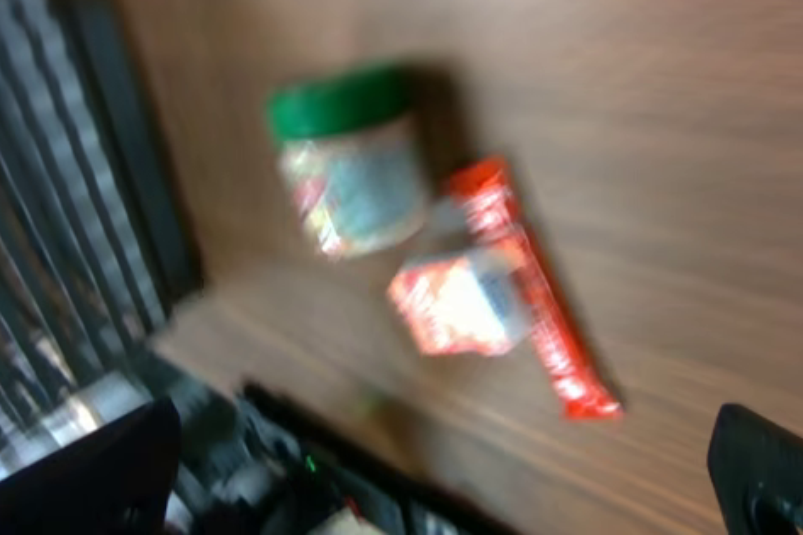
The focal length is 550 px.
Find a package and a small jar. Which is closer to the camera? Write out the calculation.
Package: at (481, 192), depth ≈ 27.5 cm
Small jar: at (338, 118), depth ≈ 24.2 cm
Depths: 24.2 < 27.5
Closer: small jar
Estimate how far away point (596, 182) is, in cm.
24.7
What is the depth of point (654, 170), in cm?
22.9
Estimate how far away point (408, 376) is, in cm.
40.1
